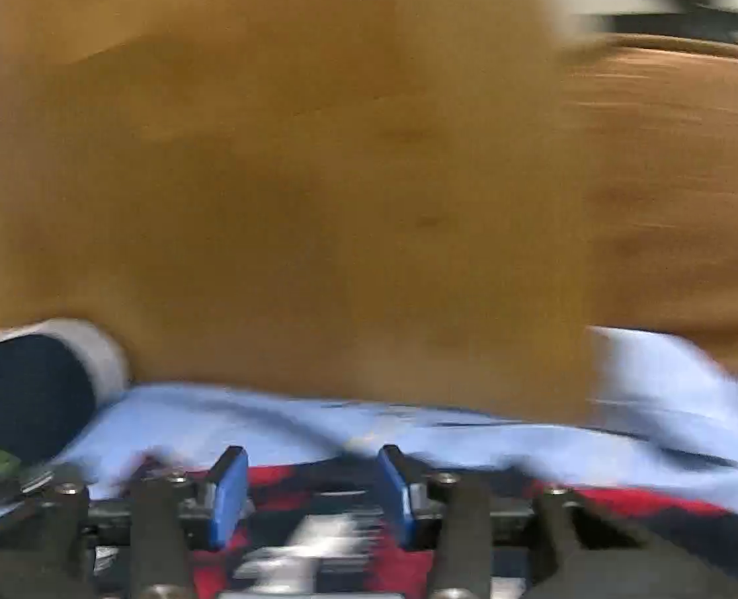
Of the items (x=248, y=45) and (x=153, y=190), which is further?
(x=153, y=190)

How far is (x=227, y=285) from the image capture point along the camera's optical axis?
1.176 ft

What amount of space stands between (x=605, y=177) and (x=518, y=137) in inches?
2.18

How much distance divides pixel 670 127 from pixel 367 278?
0.707 ft

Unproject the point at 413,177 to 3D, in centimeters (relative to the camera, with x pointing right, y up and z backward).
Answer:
(2.7, 7.3, -28.7)

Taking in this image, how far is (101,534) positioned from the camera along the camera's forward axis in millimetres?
74

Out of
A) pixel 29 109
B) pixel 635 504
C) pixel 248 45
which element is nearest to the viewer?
pixel 635 504

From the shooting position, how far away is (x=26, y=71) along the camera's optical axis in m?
0.325

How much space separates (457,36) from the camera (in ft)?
0.817

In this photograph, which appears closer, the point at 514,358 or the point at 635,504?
the point at 635,504

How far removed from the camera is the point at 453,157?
27.6cm

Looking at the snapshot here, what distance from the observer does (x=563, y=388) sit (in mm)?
299

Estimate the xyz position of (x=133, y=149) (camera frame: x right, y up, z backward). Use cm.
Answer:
(-17.6, 12.0, -33.3)

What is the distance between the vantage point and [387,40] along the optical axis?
0.260 metres

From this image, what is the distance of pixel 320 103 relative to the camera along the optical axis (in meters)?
0.285

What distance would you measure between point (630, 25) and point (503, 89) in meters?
0.093

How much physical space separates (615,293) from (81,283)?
44.1cm

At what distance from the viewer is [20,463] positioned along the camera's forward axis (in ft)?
0.957

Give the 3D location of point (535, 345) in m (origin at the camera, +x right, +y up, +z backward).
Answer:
(0.106, -0.027, -0.298)

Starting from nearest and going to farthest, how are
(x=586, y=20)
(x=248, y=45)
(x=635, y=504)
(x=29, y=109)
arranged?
(x=635, y=504)
(x=586, y=20)
(x=248, y=45)
(x=29, y=109)

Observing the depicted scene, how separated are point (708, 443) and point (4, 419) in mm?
480

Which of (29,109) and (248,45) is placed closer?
(248,45)

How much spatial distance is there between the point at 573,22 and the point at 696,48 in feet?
0.253
